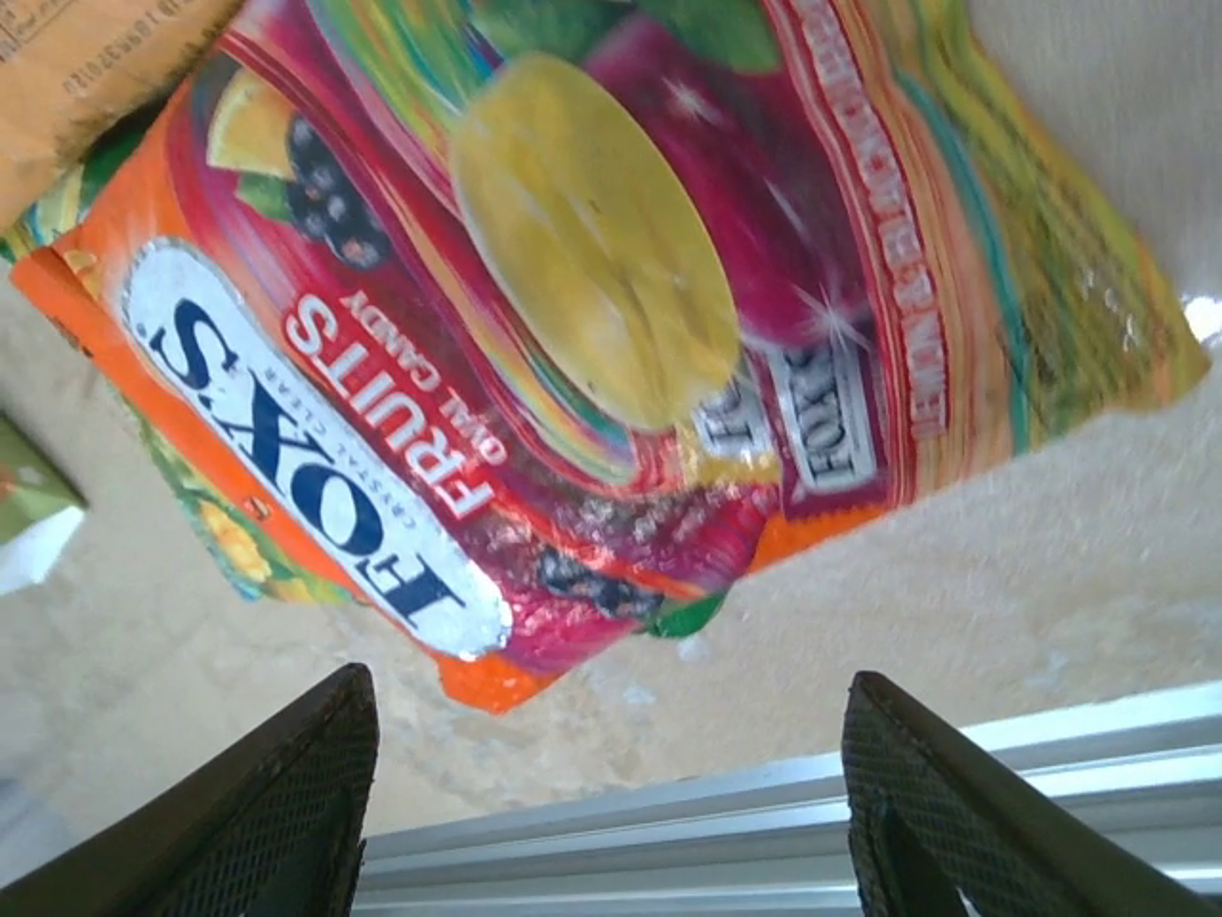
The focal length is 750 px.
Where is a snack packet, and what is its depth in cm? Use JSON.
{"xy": [566, 310], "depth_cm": 10.8}
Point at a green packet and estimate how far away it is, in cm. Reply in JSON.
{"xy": [41, 505], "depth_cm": 28.5}
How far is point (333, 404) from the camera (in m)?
0.13
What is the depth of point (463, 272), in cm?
11.1
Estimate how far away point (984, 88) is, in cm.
10.1
